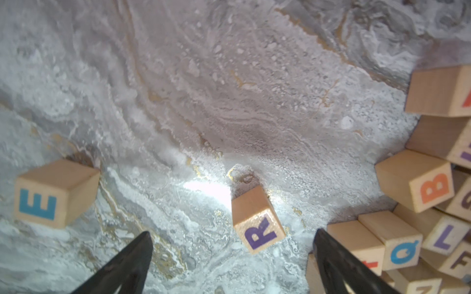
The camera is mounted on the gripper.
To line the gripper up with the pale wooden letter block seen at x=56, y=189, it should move 4.3 inches to the left and 0.7 inches up.
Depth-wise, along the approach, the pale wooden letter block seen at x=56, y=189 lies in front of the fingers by 0.7 inches.
